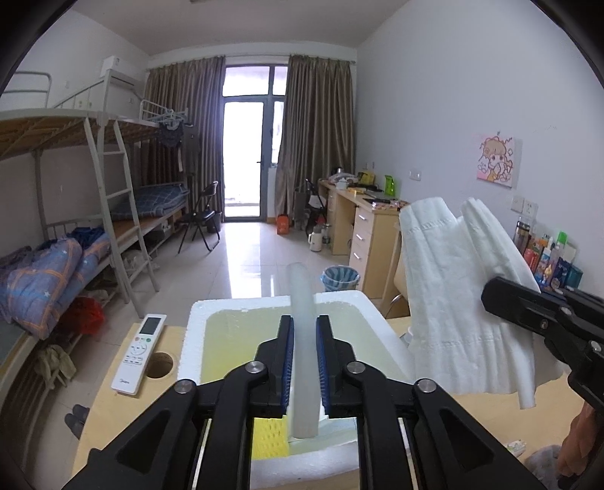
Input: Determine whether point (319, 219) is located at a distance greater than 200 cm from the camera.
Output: Yep.
